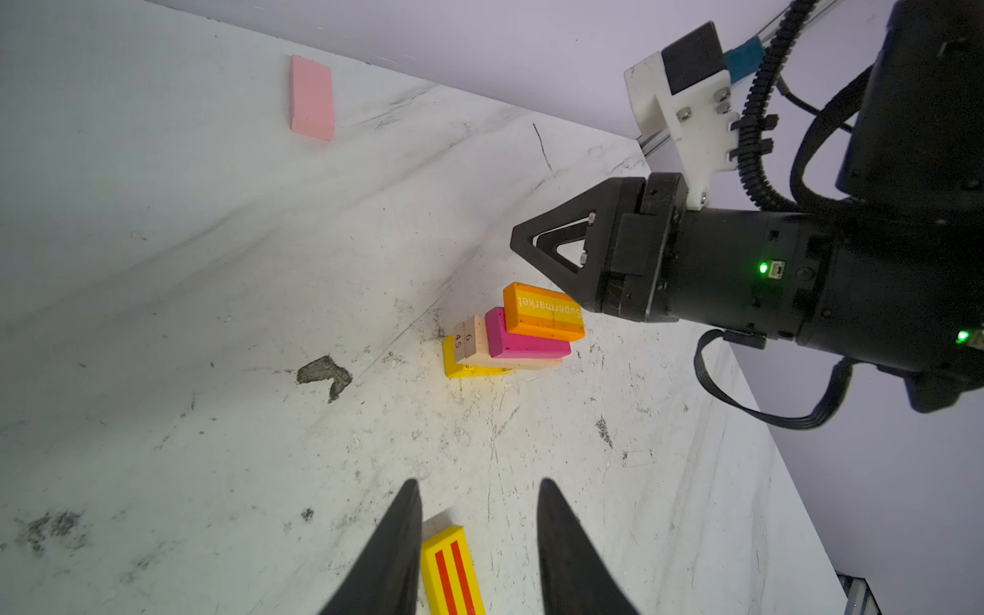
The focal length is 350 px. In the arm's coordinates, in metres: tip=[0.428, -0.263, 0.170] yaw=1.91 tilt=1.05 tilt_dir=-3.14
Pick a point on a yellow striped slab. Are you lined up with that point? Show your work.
Yellow striped slab: pixel (452, 572)
Going straight down, the gripper lands at: (353, 504)
Gap right in the image ≈ 0.062 m
Gap up in the image ≈ -0.034 m
Image right, in the arm's axes = (cos(yaw), sin(yaw)) = (cos(1.91), sin(1.91)) = (-0.333, 0.943)
Image up, in the arm's axes = (-sin(yaw), cos(yaw)) = (-0.943, -0.333)
Move = gap right × image right + gap up × image up = 0.062 × (-0.333, 0.943) + (-0.034) × (-0.943, -0.333) = (0.011, 0.070) m
New position = tip + move = (0.428, -0.263) + (0.011, 0.070) = (0.439, -0.193) m
Distance to move = √(0.011² + 0.070²) = 0.071 m
Lined up (within 0.02 m)? 0.071 ≥ 0.02, so no
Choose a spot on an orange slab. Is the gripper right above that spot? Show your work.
Orange slab: pixel (544, 318)
Going straight down, the gripper lands at: (353, 504)
Gap right in the image ≈ 0.081 m
Gap up in the image ≈ 0.097 m
Image right, in the arm's axes = (cos(yaw), sin(yaw)) = (cos(1.91), sin(1.91)) = (-0.333, 0.943)
Image up, in the arm's axes = (-sin(yaw), cos(yaw)) = (-0.943, -0.333)
Move = gap right × image right + gap up × image up = 0.081 × (-0.333, 0.943) + 0.097 × (-0.943, -0.333) = (-0.118, 0.044) m
New position = tip + move = (0.428, -0.263) + (-0.118, 0.044) = (0.310, -0.219) m
Distance to move = √((-0.118)² + 0.044²) = 0.126 m
Lined up (within 0.02 m)? 0.126 ≥ 0.02, so no
